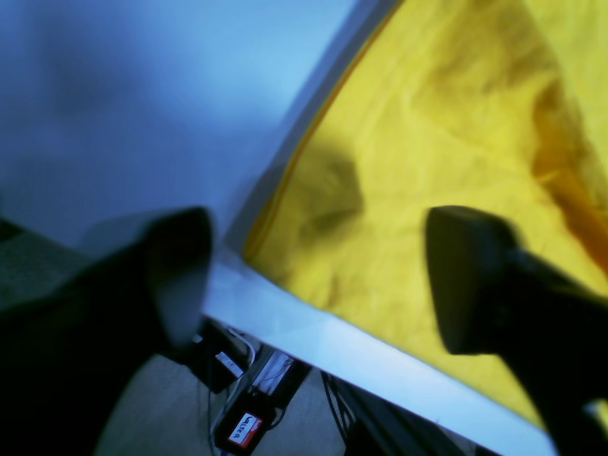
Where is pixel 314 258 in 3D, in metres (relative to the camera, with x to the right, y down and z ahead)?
(0.004, 0.012, 0.139)

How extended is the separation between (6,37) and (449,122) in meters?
0.16

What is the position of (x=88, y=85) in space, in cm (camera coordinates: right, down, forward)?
(-7.1, -4.7, 11.7)

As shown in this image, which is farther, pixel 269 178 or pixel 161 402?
pixel 161 402

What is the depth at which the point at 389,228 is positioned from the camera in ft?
0.48

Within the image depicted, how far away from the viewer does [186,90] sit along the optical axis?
124 mm

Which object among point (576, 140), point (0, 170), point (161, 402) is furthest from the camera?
point (161, 402)

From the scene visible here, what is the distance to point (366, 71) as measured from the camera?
137 mm

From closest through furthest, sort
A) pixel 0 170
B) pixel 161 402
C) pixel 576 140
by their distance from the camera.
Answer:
pixel 0 170, pixel 576 140, pixel 161 402

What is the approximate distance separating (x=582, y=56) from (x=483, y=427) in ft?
0.65

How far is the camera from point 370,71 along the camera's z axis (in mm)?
137

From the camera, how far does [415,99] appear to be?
143 mm

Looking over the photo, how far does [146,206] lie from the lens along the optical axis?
0.12 meters

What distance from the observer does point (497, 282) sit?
70mm

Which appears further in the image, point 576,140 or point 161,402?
point 161,402

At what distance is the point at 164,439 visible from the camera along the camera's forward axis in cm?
89.1

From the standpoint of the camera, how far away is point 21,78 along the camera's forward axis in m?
0.11

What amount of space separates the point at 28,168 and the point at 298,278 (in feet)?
0.32

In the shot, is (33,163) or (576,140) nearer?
(33,163)

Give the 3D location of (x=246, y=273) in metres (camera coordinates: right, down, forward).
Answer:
(-0.022, 0.018, 0.135)

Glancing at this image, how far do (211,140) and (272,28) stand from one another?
47 mm

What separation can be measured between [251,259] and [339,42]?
0.298 feet

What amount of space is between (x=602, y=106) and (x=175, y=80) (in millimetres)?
213
